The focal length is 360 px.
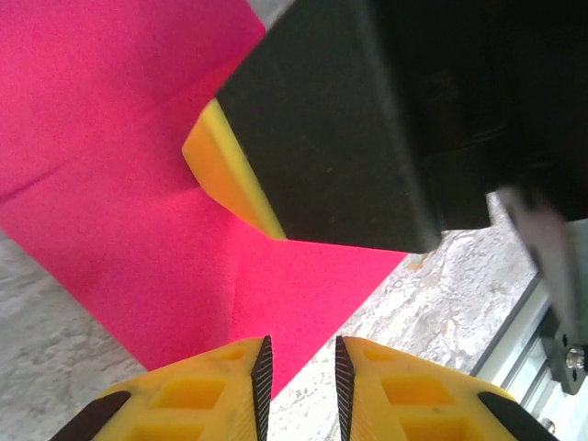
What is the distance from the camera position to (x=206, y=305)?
0.12 metres

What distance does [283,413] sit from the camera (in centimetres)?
13.4

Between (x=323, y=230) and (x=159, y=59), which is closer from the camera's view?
(x=323, y=230)

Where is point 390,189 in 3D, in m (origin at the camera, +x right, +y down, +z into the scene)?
(0.018, -0.006, 0.071)

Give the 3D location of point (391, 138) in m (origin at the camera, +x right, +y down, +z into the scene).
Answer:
(0.017, -0.015, 0.066)

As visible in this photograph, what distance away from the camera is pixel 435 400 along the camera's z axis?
65 millimetres

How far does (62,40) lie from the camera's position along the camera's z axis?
9.1 cm

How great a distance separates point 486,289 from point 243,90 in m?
0.19

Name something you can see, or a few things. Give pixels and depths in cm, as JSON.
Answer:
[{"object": "paper", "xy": [119, 184], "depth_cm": 10.0}]

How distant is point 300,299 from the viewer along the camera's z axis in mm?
135

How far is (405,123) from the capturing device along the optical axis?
66 millimetres

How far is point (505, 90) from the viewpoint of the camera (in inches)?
2.45

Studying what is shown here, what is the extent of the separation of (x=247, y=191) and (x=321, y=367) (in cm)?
9.2

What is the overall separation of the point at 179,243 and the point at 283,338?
5.2 centimetres

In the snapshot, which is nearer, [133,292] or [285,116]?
[285,116]

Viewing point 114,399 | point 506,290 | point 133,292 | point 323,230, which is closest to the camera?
point 114,399

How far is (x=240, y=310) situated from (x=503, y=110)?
9.5cm

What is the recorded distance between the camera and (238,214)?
9.4 cm
